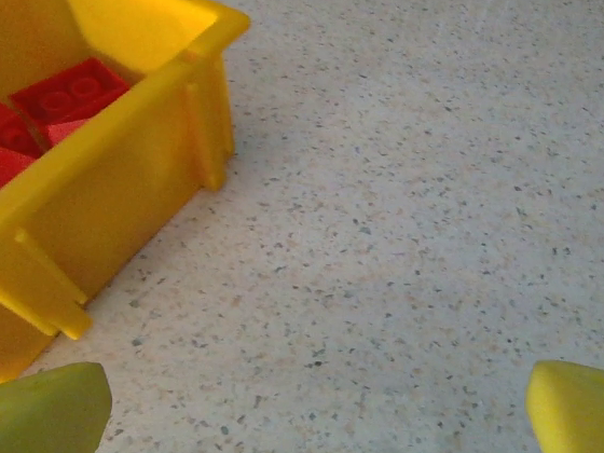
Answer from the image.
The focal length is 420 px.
what depth is the yellow bin located at (125, 169) at
=> 14.8 cm
How far is the spot at pixel (424, 122) from where the picture was taken?
=> 25.1 cm
Estimate the real-world distance between the spot at pixel (278, 141) and the yellow bin located at (125, 169).
=> 10.5 cm
Need the closer of the spot at pixel (13, 108) and the spot at pixel (282, 28) to the camera.
=> the spot at pixel (13, 108)
Tell me how much more distant the spot at pixel (451, 22) is than the spot at pixel (566, 273).
=> 11.1 cm
